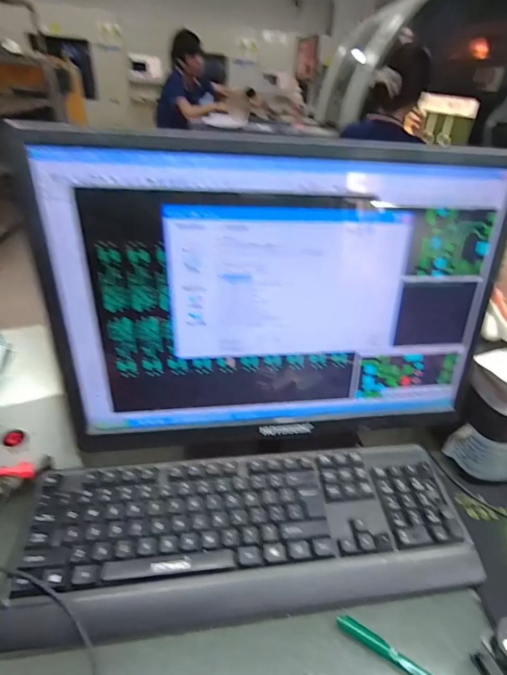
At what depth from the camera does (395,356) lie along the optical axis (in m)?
0.43

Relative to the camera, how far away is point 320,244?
366mm

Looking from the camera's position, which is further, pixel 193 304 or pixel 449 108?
pixel 449 108

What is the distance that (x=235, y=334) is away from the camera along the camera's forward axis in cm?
39.9

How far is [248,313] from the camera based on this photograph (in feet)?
1.28

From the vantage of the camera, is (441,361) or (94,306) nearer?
(94,306)

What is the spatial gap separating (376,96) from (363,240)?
5.202 ft

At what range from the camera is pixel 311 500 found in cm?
40.1

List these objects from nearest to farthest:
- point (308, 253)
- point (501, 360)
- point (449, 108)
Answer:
point (308, 253) → point (501, 360) → point (449, 108)

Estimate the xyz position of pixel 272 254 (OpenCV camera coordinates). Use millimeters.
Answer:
(18, -74, 369)

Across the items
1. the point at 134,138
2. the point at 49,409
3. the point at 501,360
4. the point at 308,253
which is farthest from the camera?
the point at 501,360

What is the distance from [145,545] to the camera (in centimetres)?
36.2

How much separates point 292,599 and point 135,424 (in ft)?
0.75

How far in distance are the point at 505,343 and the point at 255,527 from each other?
0.40m

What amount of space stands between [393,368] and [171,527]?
0.931ft

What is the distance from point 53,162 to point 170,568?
1.139ft

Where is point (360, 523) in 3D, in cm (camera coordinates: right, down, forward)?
(10.8, 18.8, 38.1)

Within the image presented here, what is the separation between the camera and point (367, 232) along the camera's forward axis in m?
0.37

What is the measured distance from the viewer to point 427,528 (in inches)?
15.03

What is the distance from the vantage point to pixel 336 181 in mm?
352

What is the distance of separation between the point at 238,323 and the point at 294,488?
0.610 ft

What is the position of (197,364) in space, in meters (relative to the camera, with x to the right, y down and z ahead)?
(-0.056, 0.028, 0.405)

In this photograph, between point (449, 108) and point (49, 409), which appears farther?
point (449, 108)
